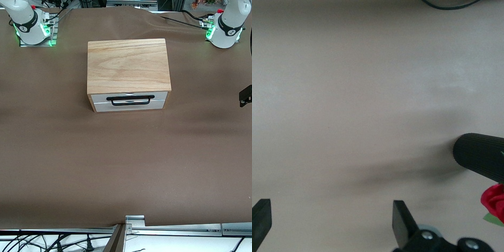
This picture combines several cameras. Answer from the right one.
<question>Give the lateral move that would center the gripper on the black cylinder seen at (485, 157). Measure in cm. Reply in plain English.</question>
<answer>Compared with the fingertips, the black cylinder seen at (485, 157) sits off to the side by 30.3 centimeters right.</answer>
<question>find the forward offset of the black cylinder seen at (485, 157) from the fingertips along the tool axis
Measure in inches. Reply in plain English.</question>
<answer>Only counting the approach direction, the black cylinder seen at (485, 157) is forward of the fingertip plane by 10.4 inches.</answer>
